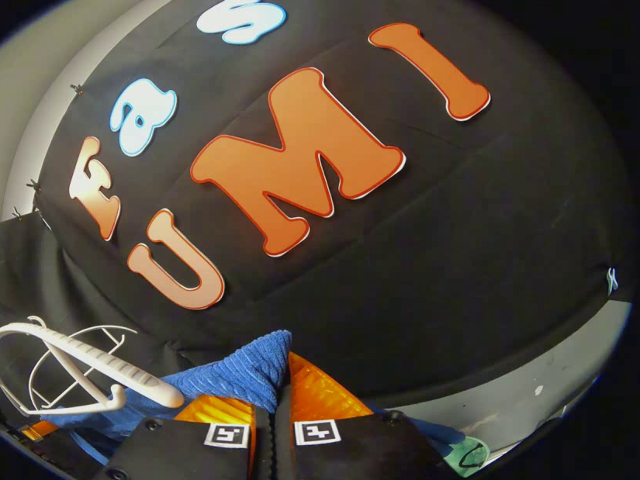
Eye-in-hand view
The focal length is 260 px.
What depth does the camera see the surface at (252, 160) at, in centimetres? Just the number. 46
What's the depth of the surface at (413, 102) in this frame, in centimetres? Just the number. 39
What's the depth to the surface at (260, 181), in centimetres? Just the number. 47
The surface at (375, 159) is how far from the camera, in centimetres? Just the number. 44
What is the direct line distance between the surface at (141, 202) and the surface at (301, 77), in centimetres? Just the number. 51
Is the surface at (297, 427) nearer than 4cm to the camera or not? nope
